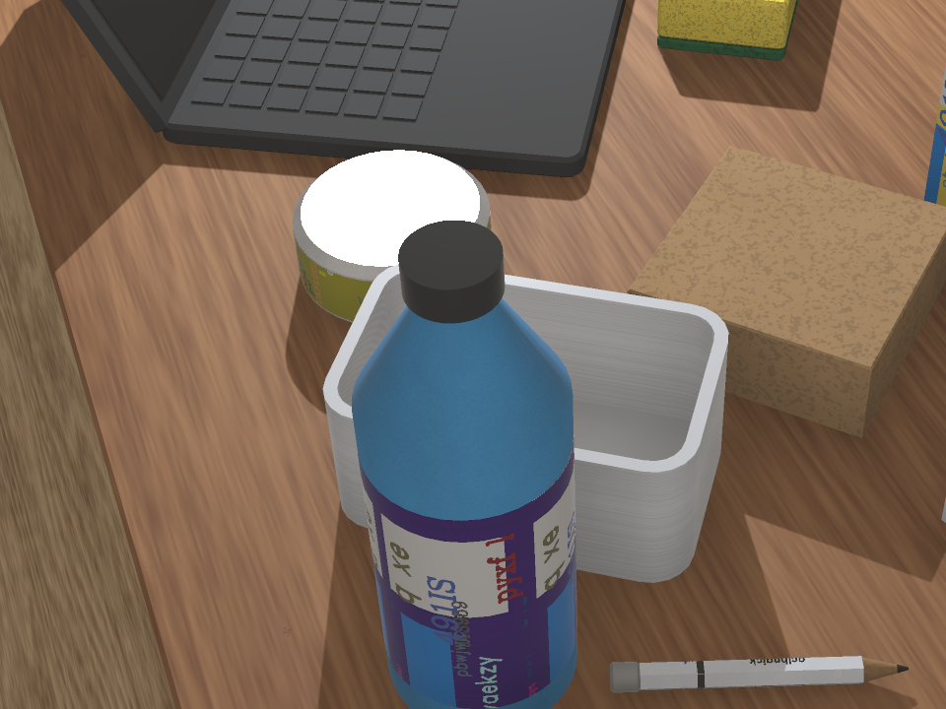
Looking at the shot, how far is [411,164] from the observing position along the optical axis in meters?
0.794

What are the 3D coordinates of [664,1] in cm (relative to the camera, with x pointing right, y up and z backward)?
(9.4, 17.3, -88.5)

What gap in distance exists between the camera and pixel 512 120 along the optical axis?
0.851 m

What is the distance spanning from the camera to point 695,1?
0.881 metres

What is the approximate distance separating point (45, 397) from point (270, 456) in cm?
112.9

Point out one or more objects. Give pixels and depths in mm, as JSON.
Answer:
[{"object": "bottle", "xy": [469, 484], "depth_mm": 534}, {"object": "pencil", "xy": [747, 673], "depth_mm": 626}]

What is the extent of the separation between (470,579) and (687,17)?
0.414 meters

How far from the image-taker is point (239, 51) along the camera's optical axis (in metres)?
0.900

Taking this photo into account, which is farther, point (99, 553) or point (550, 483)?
point (99, 553)

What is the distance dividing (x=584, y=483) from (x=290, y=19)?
377mm

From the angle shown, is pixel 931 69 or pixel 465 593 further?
pixel 931 69

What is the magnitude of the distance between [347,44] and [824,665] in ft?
1.384

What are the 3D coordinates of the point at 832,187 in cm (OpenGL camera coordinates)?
(15.1, 7.0, -76.2)

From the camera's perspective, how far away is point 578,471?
0.635 meters

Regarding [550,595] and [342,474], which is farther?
[342,474]

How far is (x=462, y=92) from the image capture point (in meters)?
0.869

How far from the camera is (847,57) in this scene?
2.928ft

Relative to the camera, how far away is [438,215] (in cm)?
76.9
